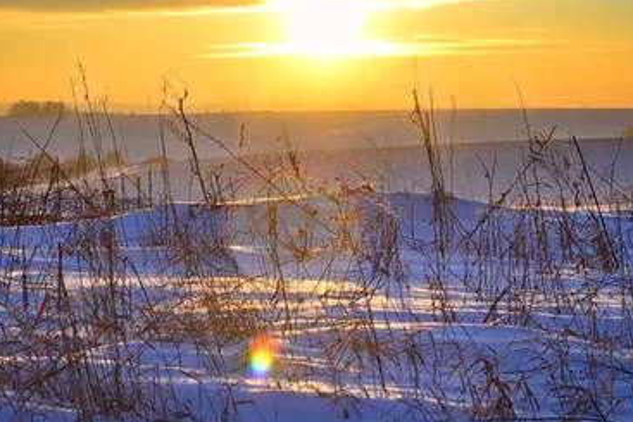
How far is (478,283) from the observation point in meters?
6.28

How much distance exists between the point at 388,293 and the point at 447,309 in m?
0.71

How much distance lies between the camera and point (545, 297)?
5619 millimetres

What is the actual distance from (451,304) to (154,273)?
7.22 feet

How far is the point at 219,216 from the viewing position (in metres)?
8.89

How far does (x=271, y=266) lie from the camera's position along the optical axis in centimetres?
702

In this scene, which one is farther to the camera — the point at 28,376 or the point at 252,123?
the point at 252,123

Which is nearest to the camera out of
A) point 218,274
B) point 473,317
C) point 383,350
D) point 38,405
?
point 38,405

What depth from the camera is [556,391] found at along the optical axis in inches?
145

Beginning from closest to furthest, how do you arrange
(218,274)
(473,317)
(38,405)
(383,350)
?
(38,405)
(383,350)
(473,317)
(218,274)

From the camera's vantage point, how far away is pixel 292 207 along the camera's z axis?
32.9 feet

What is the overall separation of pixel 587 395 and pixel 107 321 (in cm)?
200

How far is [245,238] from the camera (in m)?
9.09

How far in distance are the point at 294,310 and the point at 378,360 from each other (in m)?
1.14

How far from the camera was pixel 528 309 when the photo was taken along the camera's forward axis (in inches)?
205

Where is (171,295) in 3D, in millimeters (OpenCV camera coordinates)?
(-759, 442, 4997)

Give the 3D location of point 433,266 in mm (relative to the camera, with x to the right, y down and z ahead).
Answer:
(880, 414, 7229)

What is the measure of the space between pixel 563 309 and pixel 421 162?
26012 millimetres

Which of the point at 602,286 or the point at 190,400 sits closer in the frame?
the point at 190,400

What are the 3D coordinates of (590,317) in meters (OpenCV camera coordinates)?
(1.40, 0.55, 4.96)

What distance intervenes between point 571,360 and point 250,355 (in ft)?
4.49

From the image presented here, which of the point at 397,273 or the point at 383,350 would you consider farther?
the point at 397,273

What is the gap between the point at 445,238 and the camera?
8021 millimetres
